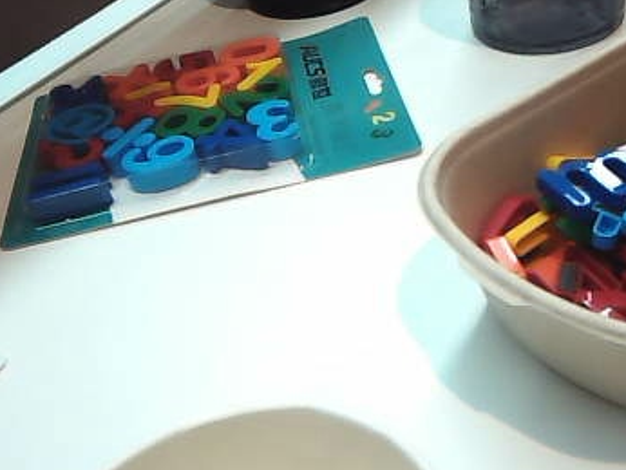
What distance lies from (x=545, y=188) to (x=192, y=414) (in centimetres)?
12.9

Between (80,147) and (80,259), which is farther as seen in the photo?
(80,147)

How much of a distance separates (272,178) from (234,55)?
9.9cm

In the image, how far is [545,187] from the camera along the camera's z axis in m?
0.253

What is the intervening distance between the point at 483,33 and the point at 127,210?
18.6cm

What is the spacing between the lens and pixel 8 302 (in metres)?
0.311

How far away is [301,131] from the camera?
1.192 feet

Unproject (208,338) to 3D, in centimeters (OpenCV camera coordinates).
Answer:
(-3.5, 3.5, 27.6)

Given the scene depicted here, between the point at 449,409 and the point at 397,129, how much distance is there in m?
0.150

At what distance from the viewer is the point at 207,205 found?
0.335 metres

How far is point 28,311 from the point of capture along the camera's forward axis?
0.305 metres

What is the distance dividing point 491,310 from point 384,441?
141 mm

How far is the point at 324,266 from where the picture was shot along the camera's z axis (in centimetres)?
29.3

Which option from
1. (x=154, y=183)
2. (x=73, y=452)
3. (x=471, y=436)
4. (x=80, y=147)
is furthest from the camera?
(x=80, y=147)

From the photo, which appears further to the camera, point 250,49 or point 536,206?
point 250,49

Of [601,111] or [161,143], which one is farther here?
[161,143]

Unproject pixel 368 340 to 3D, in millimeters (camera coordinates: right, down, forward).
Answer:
(18, 34, 261)

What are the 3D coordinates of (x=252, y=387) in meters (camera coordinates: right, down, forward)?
(-0.019, 0.048, 0.255)

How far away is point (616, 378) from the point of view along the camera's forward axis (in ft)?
0.676

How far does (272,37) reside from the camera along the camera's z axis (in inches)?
17.49

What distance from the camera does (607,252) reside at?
24.5cm

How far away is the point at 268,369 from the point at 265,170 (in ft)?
0.362

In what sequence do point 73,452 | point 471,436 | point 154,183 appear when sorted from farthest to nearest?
point 154,183 → point 73,452 → point 471,436
